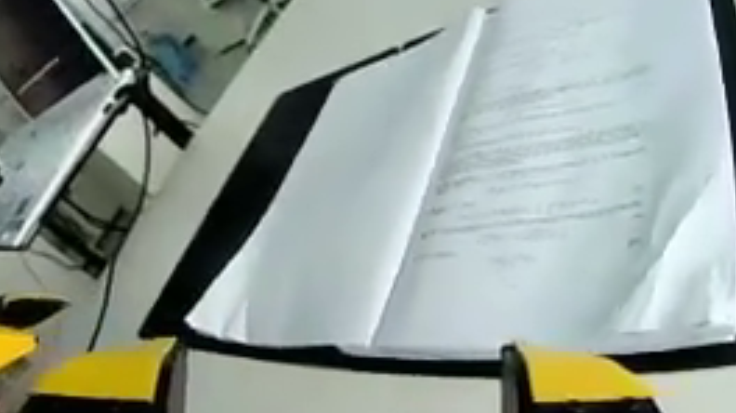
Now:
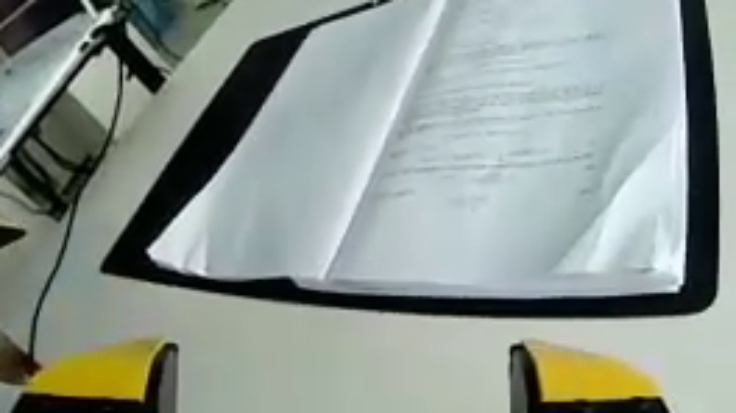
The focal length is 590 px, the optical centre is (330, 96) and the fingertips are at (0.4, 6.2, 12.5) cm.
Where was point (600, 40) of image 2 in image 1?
[638, 76]
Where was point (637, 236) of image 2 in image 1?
[692, 288]
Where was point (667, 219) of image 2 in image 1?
[721, 266]
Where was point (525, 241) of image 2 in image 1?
[576, 299]
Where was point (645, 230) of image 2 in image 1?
[699, 280]
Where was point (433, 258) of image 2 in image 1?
[482, 321]
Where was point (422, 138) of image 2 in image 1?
[461, 193]
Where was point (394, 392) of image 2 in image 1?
out of view
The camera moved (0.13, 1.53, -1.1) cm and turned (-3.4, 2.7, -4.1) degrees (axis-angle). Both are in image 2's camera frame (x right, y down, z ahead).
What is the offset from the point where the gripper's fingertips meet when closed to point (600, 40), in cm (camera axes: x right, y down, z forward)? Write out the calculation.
In image 1: (638, 76)
Lens distortion: too large to triangulate
Estimated depth ≈ 31.7 cm
Right of the camera ≈ 15.7 cm
Down from the camera ≈ -3.2 cm
From the fingertips = (right, down, depth) - fingertips = (15.7, -3.2, 31.7) - (0.4, 6.2, 12.5) = (15.3, -9.4, 19.2) cm
Between the fingers? no
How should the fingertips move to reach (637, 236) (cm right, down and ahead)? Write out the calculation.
In image 1: (692, 288)
Lens distortion: too large to triangulate
Estimated depth ≈ 21.1 cm
Right of the camera ≈ 12.4 cm
Down from the camera ≈ 5.7 cm
From the fingertips = (right, down, depth) - fingertips = (12.4, 5.7, 21.1) - (0.4, 6.2, 12.5) = (12.0, -0.5, 8.6) cm
Between the fingers? no
